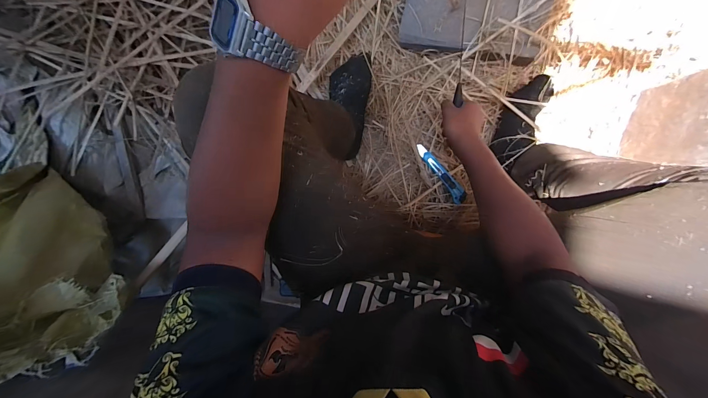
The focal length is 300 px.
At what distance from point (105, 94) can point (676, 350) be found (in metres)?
1.28

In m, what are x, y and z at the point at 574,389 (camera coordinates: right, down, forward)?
(0.151, 0.131, 0.206)

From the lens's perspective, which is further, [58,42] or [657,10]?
[58,42]

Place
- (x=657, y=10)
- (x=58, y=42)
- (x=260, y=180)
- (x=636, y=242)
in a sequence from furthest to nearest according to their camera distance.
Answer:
(x=58, y=42) > (x=657, y=10) > (x=636, y=242) > (x=260, y=180)

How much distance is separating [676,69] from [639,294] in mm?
573

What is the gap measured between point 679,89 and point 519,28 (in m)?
0.31

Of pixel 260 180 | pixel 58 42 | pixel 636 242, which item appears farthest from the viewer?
pixel 58 42

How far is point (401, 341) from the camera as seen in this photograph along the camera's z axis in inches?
10.08

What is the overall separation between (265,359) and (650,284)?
416 millimetres

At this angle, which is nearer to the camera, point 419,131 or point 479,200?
point 479,200

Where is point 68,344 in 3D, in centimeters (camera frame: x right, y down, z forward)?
(-41.4, 21.2, 43.5)

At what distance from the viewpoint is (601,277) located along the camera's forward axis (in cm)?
36.3

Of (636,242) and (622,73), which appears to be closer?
(636,242)

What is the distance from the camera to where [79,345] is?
0.44 meters

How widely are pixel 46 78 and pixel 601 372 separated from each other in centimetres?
121.4

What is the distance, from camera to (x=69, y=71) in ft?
2.52

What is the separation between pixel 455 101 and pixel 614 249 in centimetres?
34.5

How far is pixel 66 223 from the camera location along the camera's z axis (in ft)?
1.94

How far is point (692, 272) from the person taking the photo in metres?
0.31

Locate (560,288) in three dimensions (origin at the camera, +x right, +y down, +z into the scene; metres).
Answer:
(0.200, 0.086, 0.290)

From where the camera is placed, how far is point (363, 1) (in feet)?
2.30

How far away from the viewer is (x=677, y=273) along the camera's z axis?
320 millimetres

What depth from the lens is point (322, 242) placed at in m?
0.39
